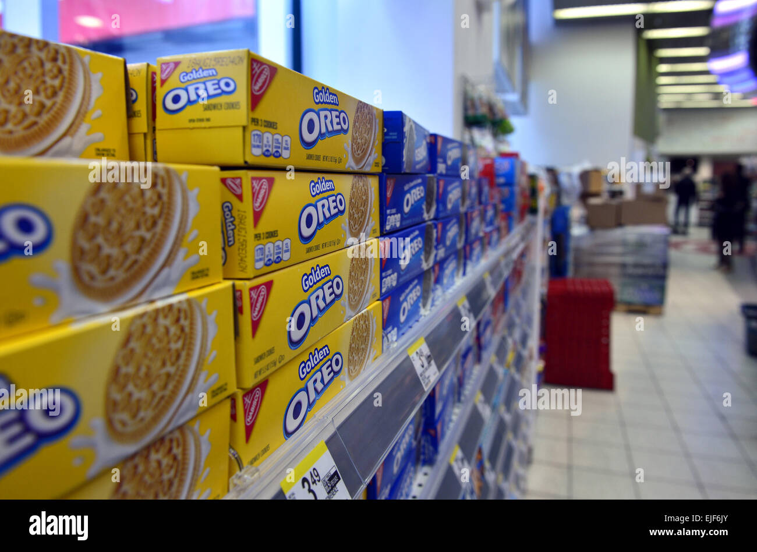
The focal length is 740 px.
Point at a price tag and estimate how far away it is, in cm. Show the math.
Location: (315, 478)
Opposite edges: (282, 487), (338, 471)
Size in pixels = √((338 - 282)² + (487 - 471)²) = 58 px
Actual size ≈ 3.8 cm
Depth = focal length × actual size / size in pixels = 740 × 3.8 / 58 = 48.5 cm
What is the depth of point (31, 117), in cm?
39.8
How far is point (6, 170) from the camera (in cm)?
32.7
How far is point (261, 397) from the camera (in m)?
0.477
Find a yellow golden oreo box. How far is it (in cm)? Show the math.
Location: (261, 116)
Opposite edges: (159, 95), (381, 138)
Size in pixels = √((381 - 159)² + (138 - 95)²) = 226 px
Actual size ≈ 14.4 cm
Depth = focal length × actual size / size in pixels = 740 × 14.4 / 226 = 47.2 cm
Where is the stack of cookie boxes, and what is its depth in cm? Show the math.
Location: (282, 229)
Opposite edges: (252, 53), (312, 416)
Size in pixels = √((312 - 252)² + (416 - 53)²) = 368 px
Actual size ≈ 24.7 cm
Depth = focal length × actual size / size in pixels = 740 × 24.7 / 368 = 49.7 cm
